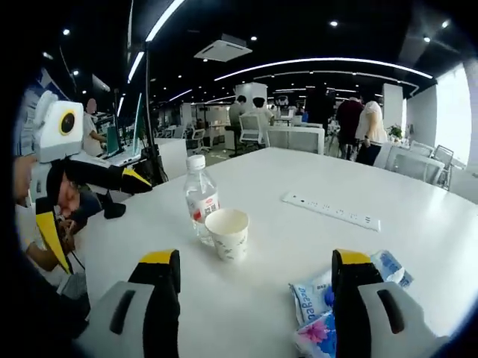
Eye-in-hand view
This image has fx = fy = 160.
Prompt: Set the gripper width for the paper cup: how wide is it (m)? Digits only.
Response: 0.058

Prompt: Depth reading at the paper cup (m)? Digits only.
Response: 0.253

